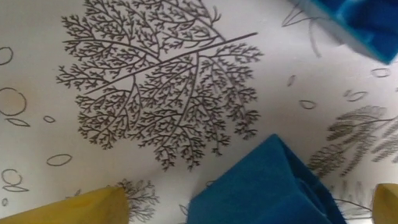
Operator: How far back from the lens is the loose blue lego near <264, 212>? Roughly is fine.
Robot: 72mm
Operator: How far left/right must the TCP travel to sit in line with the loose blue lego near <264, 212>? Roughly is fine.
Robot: right: 3mm
